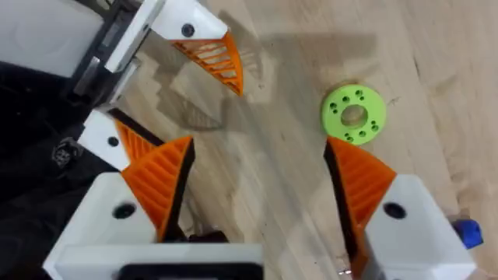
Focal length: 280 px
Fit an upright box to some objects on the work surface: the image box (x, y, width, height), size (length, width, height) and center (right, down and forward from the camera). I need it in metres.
- green plastic ring: [321, 85, 66, 60], [0.089, 0.080, 0.021], [0.149, -0.039, 0.408] m

